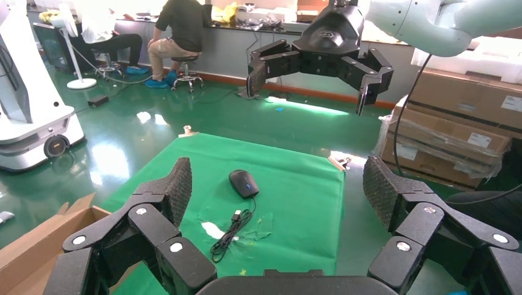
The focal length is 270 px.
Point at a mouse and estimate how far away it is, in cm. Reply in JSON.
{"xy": [244, 182], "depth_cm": 70.8}
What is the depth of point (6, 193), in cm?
152.6
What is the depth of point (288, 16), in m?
2.67
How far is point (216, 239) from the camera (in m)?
0.58
